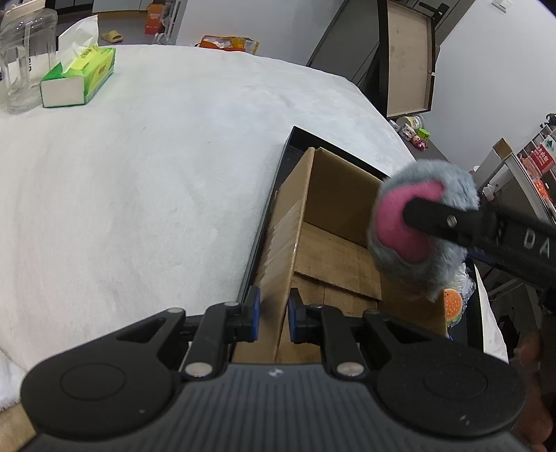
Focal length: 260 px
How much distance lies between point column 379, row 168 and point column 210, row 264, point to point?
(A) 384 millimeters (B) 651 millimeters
(A) 384 millimeters

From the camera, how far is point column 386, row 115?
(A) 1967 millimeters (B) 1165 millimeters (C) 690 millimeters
(C) 690 millimeters

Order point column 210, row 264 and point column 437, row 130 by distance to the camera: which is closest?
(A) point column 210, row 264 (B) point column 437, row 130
(A) point column 210, row 264

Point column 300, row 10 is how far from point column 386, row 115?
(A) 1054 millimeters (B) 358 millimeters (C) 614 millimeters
(A) 1054 millimeters

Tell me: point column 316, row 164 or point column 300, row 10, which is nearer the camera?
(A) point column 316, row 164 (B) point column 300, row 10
(A) point column 316, row 164

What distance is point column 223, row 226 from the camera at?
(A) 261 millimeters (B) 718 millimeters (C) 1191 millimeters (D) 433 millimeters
(A) 261 millimeters

